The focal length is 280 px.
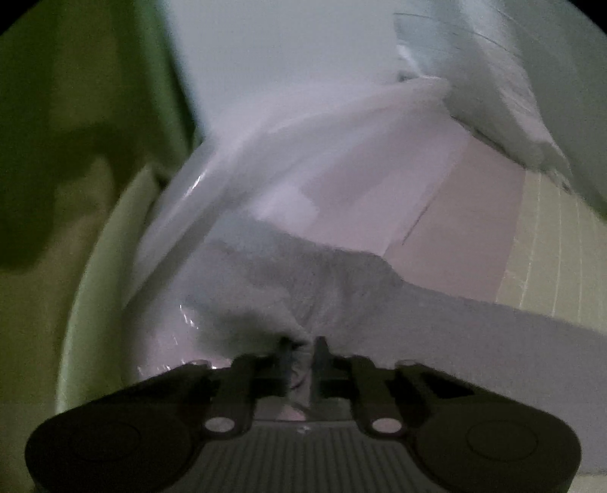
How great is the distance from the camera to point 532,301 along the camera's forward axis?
7.44 inches

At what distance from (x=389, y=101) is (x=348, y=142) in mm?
114

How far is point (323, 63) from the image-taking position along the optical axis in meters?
0.26

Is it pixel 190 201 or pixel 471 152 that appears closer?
pixel 190 201

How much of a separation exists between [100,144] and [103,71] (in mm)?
70

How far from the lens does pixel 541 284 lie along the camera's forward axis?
0.20 m

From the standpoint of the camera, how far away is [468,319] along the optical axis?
0.19m

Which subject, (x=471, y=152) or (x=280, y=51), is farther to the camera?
(x=471, y=152)

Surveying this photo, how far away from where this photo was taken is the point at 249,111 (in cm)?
23.6

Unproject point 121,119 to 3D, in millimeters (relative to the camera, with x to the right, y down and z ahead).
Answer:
(-165, -140, 190)

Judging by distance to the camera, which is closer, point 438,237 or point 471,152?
point 438,237

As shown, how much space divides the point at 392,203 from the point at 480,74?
1.047 ft

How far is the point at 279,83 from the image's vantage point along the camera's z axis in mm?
241

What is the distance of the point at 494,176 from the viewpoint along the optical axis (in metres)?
0.29

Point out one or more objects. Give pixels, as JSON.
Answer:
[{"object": "green cloth", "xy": [76, 151]}]

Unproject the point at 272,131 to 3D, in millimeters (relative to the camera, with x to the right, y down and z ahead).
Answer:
(-27, -133, 242)

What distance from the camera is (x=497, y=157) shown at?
32.4 centimetres

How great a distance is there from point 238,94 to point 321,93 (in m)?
0.11
